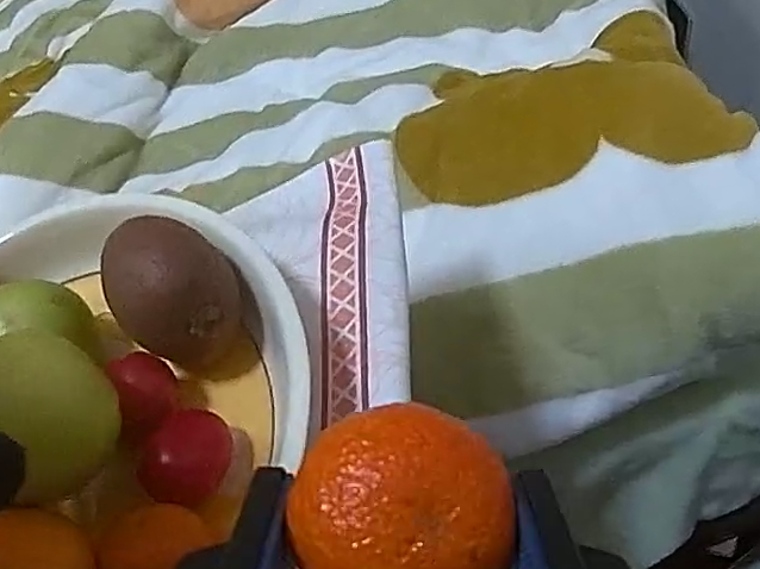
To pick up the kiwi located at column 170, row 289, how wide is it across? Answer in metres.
about 0.042 m
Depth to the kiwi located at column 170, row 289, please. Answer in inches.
about 8.9 in
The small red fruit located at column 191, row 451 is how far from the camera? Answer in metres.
about 0.216 m
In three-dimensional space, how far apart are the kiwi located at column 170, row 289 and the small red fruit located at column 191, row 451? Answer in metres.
about 0.052 m
